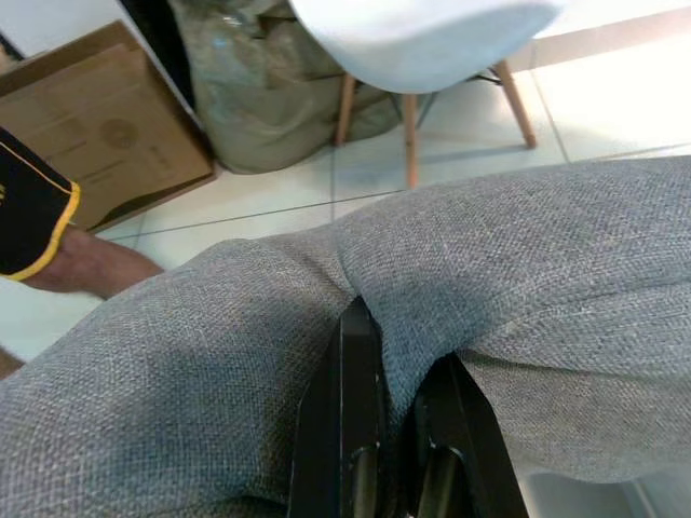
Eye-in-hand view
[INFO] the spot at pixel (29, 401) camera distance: 7.6 centimetres
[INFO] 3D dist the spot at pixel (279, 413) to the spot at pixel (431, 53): 68.0 centimetres
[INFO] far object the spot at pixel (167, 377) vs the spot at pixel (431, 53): the spot at pixel (431, 53)
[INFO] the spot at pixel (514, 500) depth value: 6.0 centimetres
